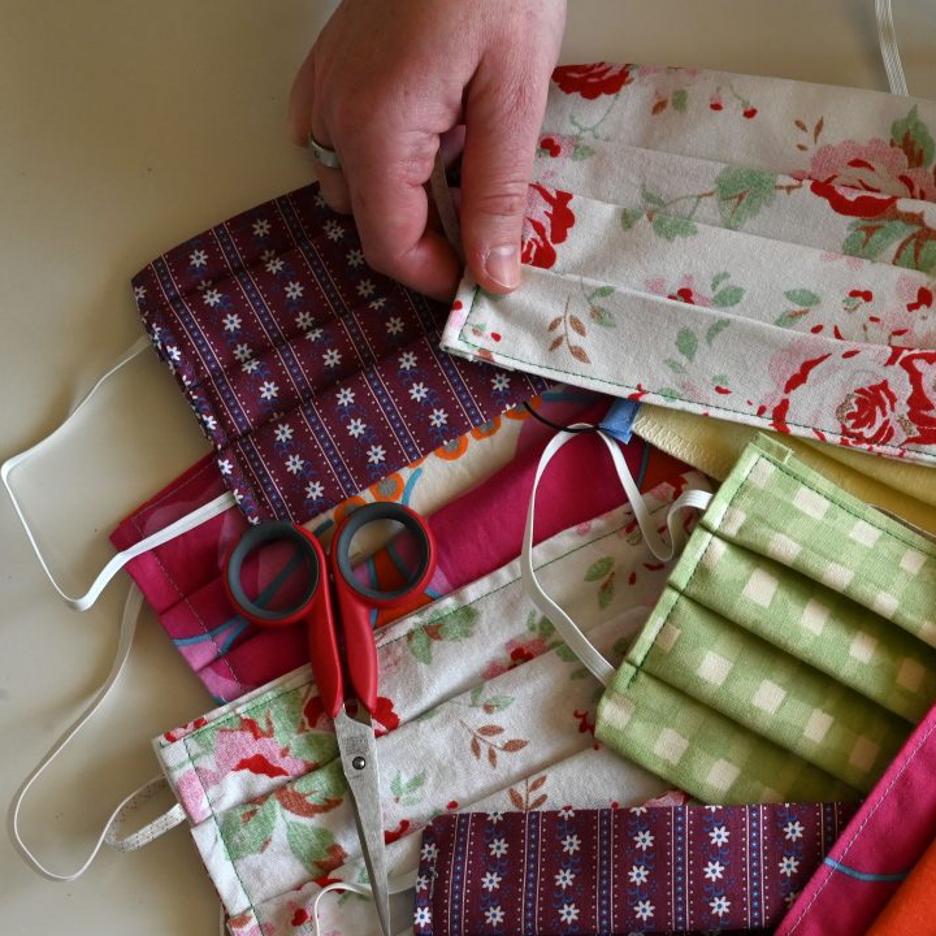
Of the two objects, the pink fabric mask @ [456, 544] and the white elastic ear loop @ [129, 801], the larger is the pink fabric mask.
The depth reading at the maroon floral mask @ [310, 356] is 59.6 cm.
